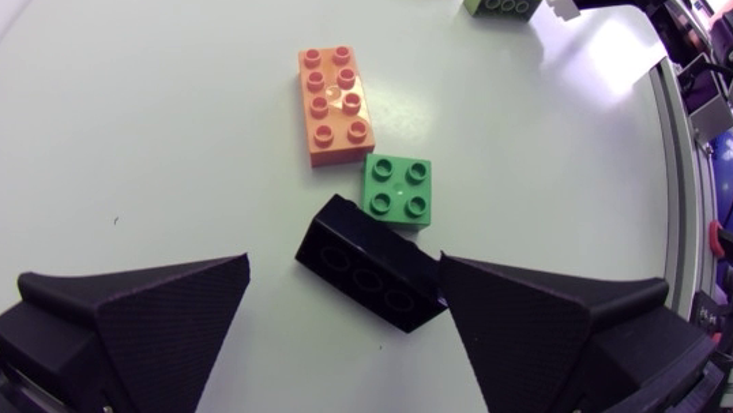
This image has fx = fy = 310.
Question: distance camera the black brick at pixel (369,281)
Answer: about 4.8 inches

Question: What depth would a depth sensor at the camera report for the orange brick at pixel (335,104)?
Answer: about 5.8 inches

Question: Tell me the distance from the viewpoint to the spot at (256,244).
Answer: about 5.7 inches

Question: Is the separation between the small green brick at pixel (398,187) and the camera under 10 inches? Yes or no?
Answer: yes

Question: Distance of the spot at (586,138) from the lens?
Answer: about 7.4 inches

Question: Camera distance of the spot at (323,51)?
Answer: about 6.1 inches

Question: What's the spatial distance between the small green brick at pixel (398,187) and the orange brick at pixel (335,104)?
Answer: about 2.0 inches

